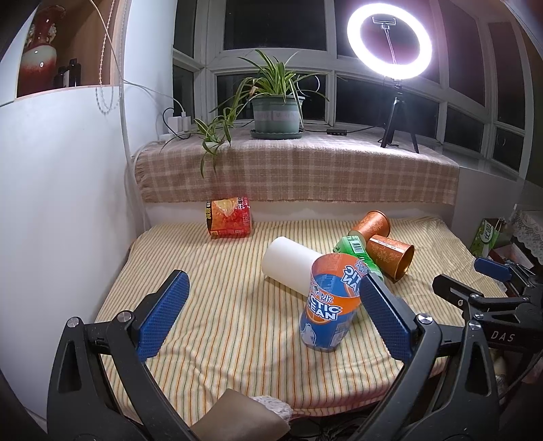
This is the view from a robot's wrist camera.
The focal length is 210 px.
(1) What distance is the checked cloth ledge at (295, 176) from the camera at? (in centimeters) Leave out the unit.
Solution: 46.4
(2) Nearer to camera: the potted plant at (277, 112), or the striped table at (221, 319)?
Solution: striped table
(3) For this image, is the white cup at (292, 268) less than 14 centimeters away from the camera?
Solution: No
